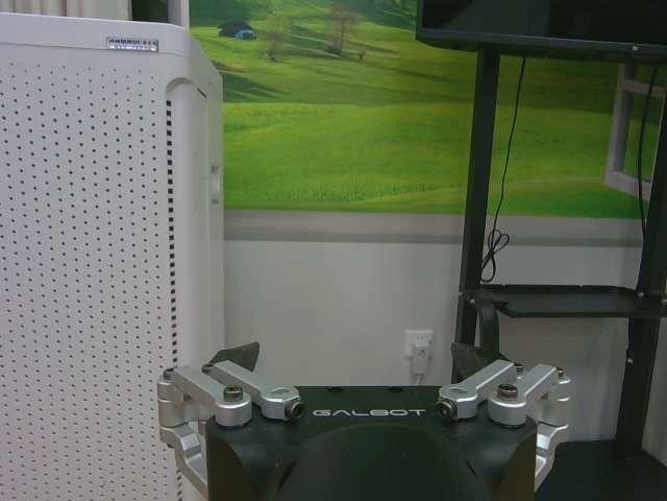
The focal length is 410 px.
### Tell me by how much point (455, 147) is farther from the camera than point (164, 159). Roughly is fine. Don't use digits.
Five hundred forty-one millimetres

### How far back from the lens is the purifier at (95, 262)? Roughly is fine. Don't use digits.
Six hundred fourteen millimetres

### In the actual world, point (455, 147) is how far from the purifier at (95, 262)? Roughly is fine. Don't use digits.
Nine hundred twenty-nine millimetres

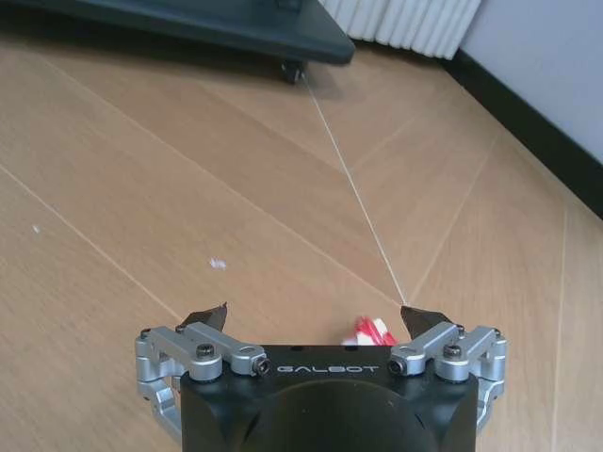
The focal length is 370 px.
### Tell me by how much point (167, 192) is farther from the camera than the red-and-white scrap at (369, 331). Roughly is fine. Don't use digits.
Seventy-nine millimetres

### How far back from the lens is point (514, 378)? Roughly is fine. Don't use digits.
Three hundred twenty millimetres

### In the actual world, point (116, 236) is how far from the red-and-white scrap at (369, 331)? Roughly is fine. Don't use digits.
Two hundred nineteen millimetres

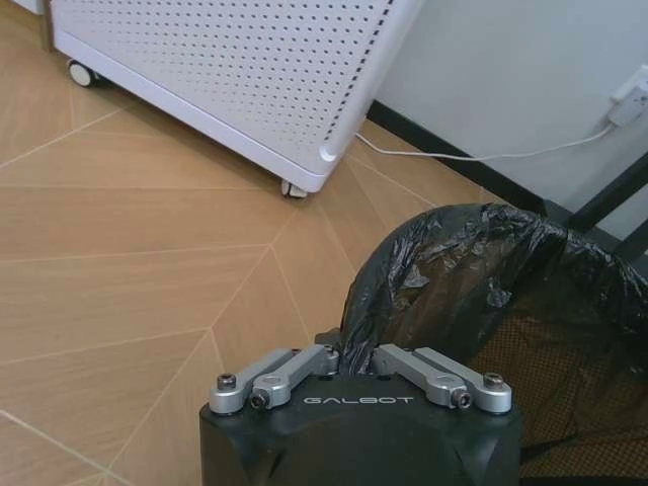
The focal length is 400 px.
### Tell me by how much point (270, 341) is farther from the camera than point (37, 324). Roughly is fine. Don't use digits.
One hundred four millimetres

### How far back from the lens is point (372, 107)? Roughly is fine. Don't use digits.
One thousand one hundred thirty-five millimetres

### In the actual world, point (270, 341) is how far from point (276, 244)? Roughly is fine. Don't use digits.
One hundred ninety-three millimetres

